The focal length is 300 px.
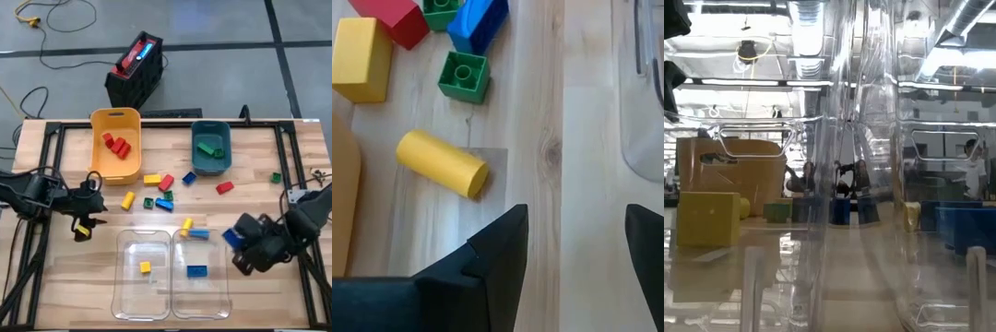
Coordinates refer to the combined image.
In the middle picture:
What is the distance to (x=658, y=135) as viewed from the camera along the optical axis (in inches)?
9.10

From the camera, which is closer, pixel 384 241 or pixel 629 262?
pixel 629 262

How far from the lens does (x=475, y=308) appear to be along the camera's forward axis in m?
0.06

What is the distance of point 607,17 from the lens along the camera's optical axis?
0.889ft

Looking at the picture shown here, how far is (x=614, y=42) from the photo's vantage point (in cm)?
26.3

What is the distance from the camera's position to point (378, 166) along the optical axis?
261 millimetres

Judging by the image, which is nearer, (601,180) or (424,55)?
(601,180)

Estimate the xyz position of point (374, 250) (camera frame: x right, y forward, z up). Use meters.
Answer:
(-0.092, 0.243, -0.064)

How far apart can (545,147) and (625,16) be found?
0.15m

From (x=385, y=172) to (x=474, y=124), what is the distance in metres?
0.08

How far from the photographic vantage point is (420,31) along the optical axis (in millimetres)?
280

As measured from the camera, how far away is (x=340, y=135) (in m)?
0.23

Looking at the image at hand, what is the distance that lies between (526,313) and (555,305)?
22 millimetres

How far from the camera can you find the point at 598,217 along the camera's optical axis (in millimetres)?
225

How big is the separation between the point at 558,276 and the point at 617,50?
203 mm

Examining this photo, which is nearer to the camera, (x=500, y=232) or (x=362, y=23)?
(x=500, y=232)

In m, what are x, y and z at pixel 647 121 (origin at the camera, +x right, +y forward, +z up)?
(0.126, 0.237, 0.037)
